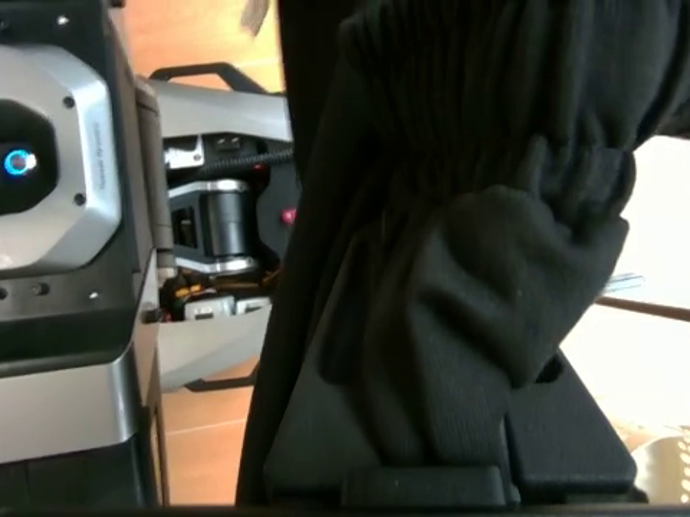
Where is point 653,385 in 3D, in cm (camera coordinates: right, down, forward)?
(71.1, 29.5, 100.7)

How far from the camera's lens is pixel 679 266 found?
992 mm

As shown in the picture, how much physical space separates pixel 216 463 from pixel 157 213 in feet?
2.765

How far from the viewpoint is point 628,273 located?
1.017 metres

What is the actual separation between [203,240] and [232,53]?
0.467 meters

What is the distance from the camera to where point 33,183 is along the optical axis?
0.313 meters

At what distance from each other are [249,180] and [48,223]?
591mm

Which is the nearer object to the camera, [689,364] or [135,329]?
[135,329]

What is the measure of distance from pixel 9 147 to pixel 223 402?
0.847 m

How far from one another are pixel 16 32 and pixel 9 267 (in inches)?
5.97

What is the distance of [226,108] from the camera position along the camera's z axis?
0.831 m

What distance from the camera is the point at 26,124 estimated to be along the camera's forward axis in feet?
1.008

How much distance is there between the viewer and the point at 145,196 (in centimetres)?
38.4

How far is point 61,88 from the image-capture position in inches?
11.86

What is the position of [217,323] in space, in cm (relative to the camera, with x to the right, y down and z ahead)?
(-22.9, 11.8, 85.3)

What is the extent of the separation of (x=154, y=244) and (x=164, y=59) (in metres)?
0.850

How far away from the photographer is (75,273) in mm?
312

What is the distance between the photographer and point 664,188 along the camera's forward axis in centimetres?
99.1

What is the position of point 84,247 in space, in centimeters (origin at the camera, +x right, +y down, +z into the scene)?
(-16.8, -0.7, 30.9)

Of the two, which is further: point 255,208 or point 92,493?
point 255,208

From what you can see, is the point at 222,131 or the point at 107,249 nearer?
the point at 107,249
